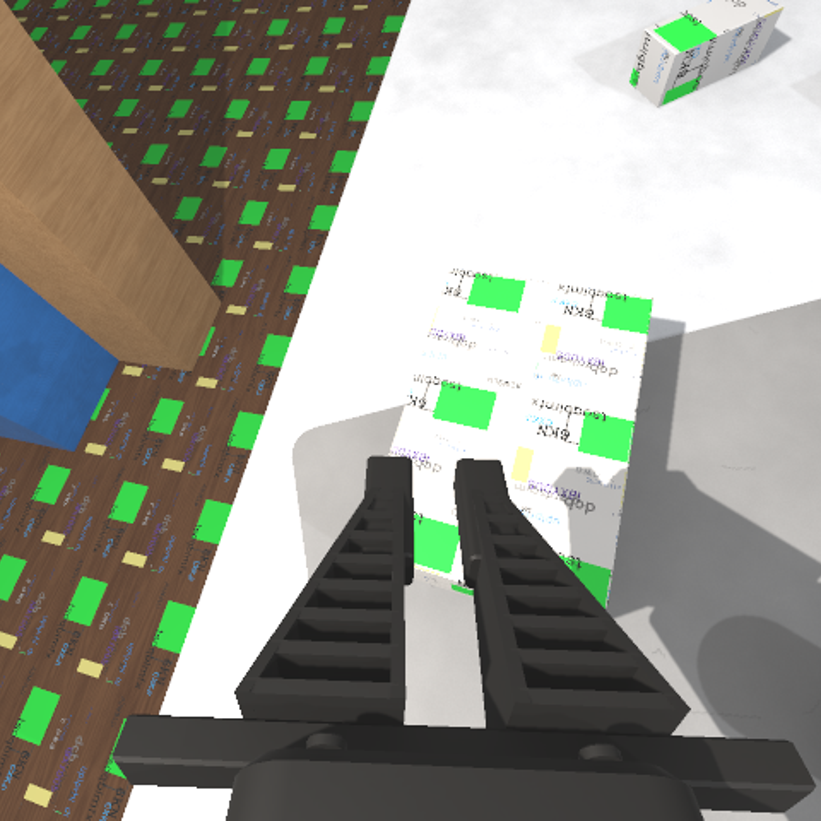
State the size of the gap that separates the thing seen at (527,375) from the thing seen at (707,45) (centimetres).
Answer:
19.6
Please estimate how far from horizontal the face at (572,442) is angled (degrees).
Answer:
0
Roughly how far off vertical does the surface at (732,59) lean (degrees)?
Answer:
0
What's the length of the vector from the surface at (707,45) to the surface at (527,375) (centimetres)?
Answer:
27.0
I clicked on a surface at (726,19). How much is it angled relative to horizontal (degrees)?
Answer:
1
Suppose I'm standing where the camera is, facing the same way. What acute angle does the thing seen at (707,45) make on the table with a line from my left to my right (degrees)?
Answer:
24
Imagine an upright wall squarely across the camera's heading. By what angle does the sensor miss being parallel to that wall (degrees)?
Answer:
65
